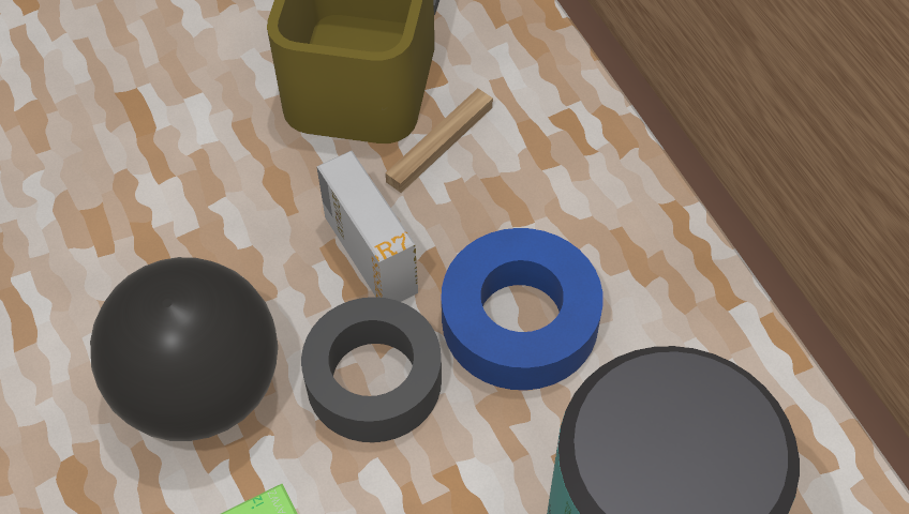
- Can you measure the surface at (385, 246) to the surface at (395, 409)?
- Roughly 2.4 inches.
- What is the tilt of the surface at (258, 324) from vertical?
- Roughly 27°.
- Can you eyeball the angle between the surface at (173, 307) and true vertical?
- Roughly 83°.
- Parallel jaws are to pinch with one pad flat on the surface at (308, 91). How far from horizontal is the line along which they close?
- Roughly 0°.
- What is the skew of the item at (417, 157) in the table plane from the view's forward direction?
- Roughly 41°.
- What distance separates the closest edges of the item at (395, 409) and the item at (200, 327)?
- Roughly 0.4 inches.
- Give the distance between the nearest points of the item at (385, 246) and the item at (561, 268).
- Roughly 0.4 inches.
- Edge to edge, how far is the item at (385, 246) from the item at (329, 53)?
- Roughly 1.3 inches.
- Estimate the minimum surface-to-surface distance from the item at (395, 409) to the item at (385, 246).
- Roughly 0.2 inches.
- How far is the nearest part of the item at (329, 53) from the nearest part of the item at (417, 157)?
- Roughly 0.4 inches.
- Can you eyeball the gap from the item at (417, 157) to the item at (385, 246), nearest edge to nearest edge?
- Roughly 0.6 inches.
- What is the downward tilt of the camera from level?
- Roughly 58°.
